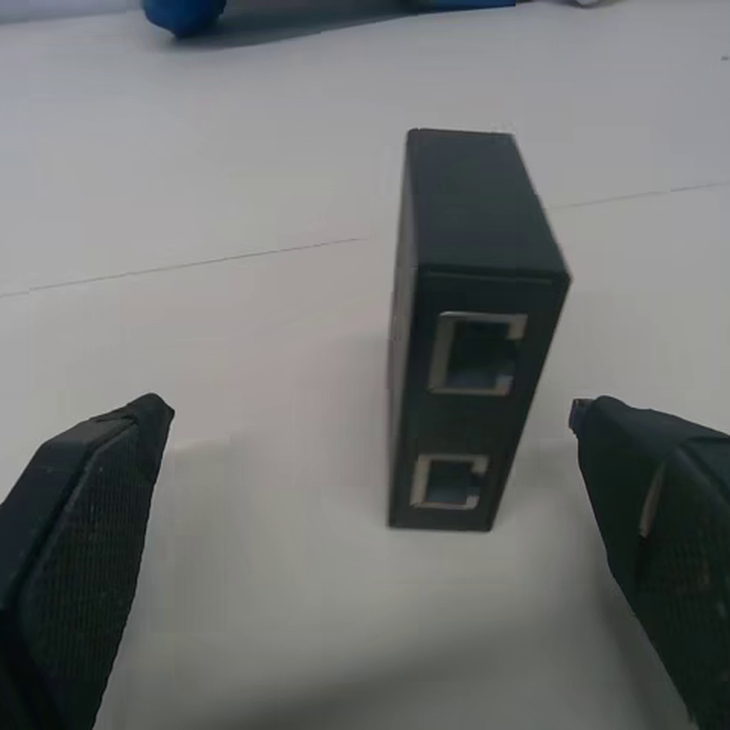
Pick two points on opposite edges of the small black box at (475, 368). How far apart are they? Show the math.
Actual size ≈ 7.0 cm
Endpoints: (465, 529), (491, 135)
Size in pixels = √((491 - 465)² + (529 - 135)²) = 395 px
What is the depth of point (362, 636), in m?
0.090
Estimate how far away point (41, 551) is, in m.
0.061
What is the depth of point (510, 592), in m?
0.096
